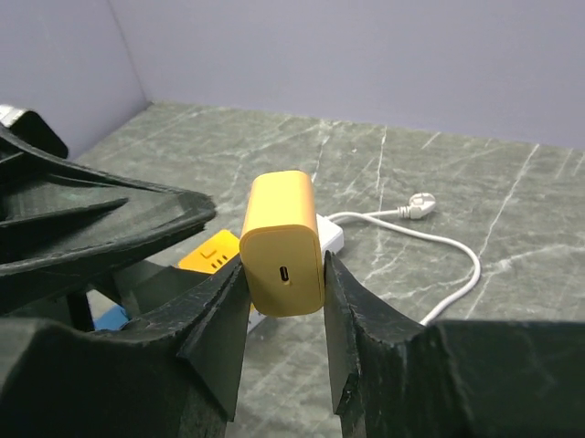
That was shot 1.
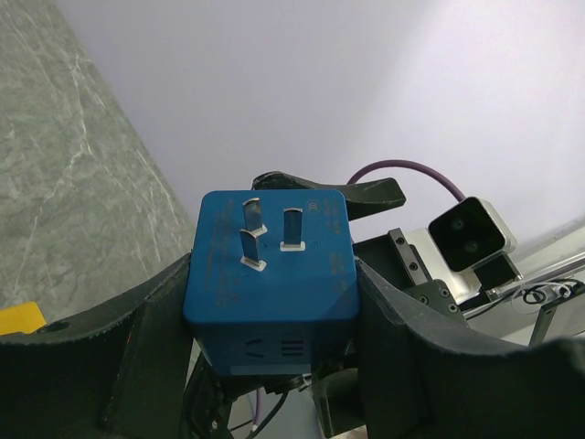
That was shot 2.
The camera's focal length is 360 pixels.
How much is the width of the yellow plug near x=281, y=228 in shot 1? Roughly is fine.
I'd say 0.03 m.

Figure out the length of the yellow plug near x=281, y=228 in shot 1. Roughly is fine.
Probably 0.06 m.

